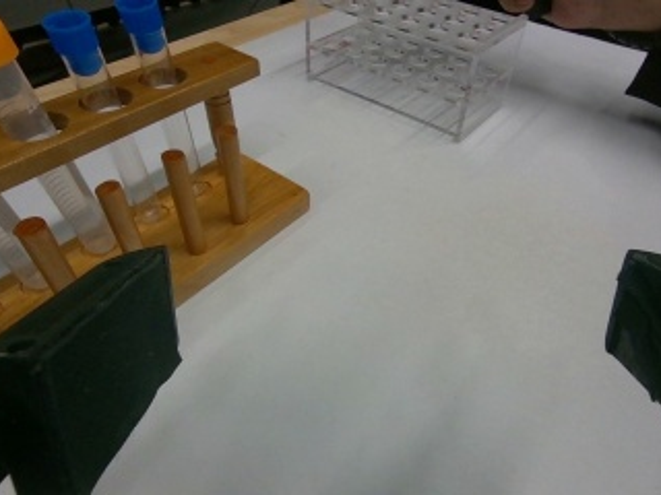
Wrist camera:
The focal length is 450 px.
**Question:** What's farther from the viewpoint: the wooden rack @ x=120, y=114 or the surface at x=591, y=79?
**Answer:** surface at x=591, y=79

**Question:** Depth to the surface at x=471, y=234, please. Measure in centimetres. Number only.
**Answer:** 26.8

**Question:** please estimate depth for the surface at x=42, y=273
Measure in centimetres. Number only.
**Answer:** 17.1

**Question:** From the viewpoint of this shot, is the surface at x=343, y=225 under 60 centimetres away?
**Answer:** Yes

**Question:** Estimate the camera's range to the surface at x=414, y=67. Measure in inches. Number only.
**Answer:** 14.9

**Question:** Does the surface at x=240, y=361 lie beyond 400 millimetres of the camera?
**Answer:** No

